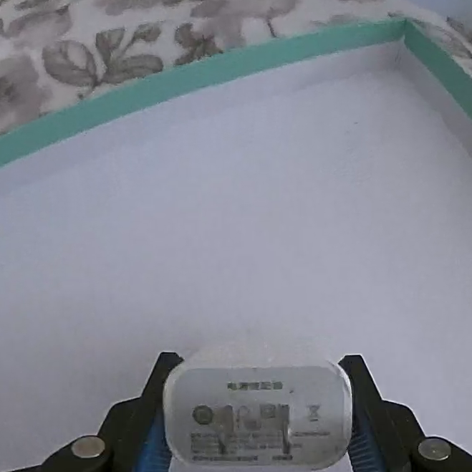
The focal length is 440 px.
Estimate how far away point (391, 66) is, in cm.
19.8
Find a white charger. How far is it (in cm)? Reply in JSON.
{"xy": [257, 416], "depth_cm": 9.0}
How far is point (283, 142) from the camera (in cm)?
18.0
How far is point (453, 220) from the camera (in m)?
0.160
